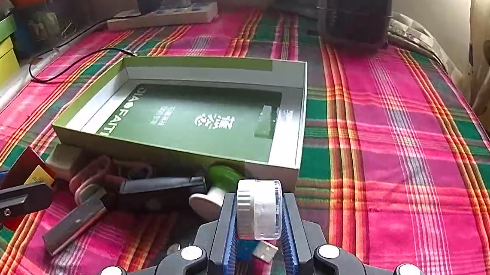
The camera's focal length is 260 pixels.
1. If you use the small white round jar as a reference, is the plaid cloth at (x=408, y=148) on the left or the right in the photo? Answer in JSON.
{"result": "right"}
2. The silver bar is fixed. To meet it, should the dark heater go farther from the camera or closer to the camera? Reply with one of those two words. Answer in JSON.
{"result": "closer"}
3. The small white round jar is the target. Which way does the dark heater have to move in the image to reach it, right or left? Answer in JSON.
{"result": "left"}
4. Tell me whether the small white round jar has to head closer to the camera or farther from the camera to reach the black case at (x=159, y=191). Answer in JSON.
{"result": "farther"}
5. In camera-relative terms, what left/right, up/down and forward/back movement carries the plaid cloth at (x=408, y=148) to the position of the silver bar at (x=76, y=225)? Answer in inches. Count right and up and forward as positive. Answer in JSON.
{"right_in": -11.6, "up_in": -2.3, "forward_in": -2.5}
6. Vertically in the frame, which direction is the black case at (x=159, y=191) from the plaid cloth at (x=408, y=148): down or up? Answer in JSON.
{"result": "down"}
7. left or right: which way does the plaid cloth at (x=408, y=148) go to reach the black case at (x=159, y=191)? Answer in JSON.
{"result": "left"}
